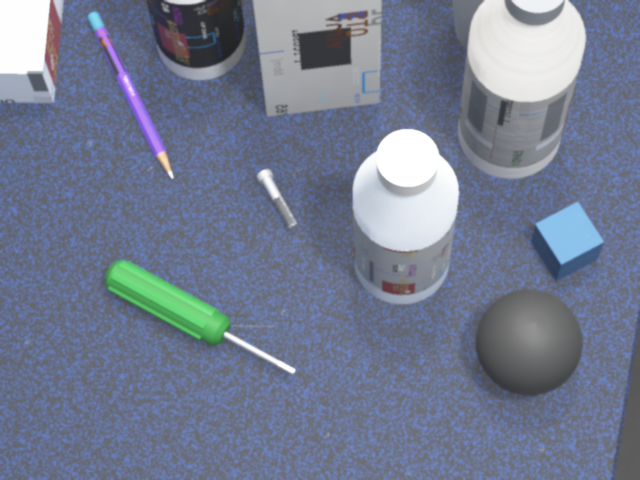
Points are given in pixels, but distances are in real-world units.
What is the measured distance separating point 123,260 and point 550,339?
0.241m

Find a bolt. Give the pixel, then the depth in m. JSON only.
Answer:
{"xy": [276, 197], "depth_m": 0.946}

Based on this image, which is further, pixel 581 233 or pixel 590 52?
pixel 590 52

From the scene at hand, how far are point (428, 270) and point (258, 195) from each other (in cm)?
12.2

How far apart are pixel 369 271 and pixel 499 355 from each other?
86 millimetres

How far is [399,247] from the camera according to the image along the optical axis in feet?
2.786

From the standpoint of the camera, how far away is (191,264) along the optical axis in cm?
94.1

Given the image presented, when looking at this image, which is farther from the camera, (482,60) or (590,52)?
(590,52)

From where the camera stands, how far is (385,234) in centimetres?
84.0

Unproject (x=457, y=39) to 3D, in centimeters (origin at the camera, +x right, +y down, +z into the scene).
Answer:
(8.1, -11.9, 98.9)

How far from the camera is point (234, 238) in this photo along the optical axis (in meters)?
0.946

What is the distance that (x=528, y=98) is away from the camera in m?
0.860

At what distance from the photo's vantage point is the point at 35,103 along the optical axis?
38.60 inches

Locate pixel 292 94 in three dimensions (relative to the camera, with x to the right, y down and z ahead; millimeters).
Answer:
(-16, -83, 950)

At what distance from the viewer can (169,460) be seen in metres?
0.899

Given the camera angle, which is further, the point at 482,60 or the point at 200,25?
the point at 200,25

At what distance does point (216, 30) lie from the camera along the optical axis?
935mm

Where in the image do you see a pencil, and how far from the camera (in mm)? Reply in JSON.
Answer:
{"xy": [129, 90], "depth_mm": 975}

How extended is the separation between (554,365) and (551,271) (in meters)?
0.081
